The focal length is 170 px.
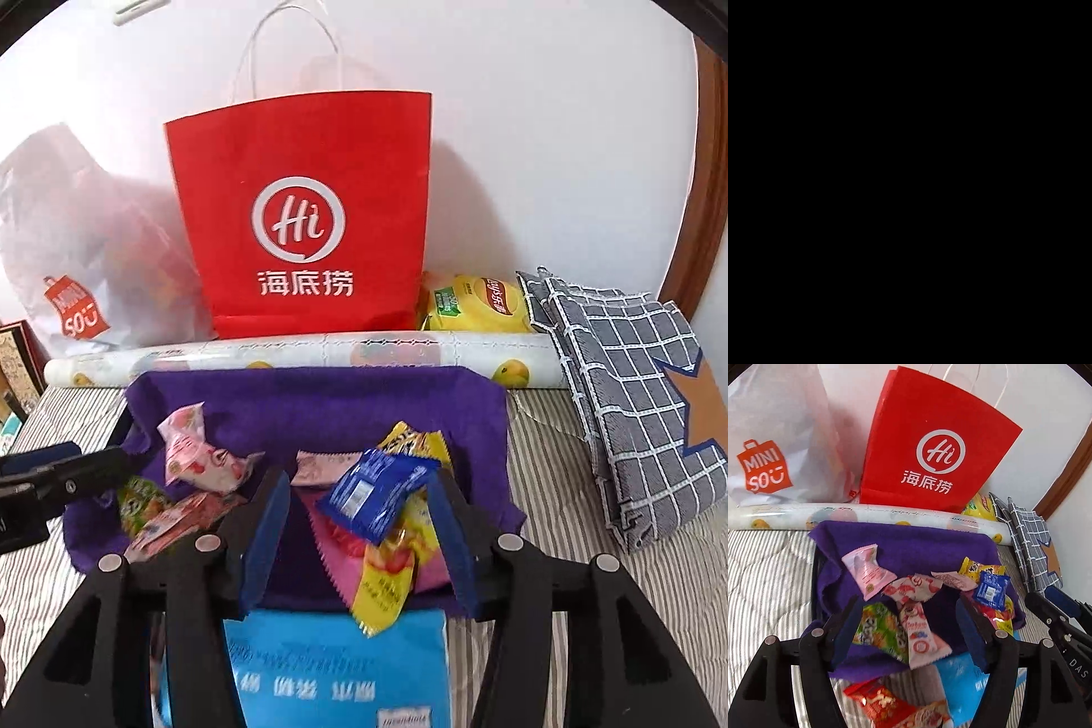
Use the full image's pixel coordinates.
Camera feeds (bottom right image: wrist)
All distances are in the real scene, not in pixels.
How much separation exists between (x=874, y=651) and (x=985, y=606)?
0.161 meters

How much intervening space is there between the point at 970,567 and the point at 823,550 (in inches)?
9.63

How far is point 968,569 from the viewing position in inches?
11.62

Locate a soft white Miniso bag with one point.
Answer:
(766, 448)

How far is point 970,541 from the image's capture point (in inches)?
13.48

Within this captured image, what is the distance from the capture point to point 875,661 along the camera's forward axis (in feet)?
0.537

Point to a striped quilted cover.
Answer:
(755, 576)

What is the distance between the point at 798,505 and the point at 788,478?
47 mm

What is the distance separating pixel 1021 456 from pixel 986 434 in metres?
0.287

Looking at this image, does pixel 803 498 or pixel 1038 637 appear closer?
pixel 803 498

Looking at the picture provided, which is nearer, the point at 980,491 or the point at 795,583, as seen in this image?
the point at 795,583

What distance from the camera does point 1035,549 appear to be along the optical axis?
41.4cm

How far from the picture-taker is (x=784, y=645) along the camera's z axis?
5.9 cm

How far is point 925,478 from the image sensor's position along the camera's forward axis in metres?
0.293

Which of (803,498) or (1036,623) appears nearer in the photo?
(803,498)

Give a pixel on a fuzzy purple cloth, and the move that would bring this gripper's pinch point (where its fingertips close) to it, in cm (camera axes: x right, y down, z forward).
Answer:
(906, 540), offset (-0.5, -5.0, 16.8)

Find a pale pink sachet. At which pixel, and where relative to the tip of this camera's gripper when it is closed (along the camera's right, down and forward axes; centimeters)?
[865, 570], offset (-5.8, -1.0, 9.1)

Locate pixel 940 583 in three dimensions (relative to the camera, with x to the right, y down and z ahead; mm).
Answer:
(39, 48, 213)

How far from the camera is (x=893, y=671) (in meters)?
0.146

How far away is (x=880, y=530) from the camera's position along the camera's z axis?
0.888 ft

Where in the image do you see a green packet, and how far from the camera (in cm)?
(878,630), 15.9 cm

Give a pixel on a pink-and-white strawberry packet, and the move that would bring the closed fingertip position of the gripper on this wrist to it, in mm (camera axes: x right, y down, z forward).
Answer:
[920, 638], offset (10, 45, 16)

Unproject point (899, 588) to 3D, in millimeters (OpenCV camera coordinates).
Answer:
(-13, 51, 203)
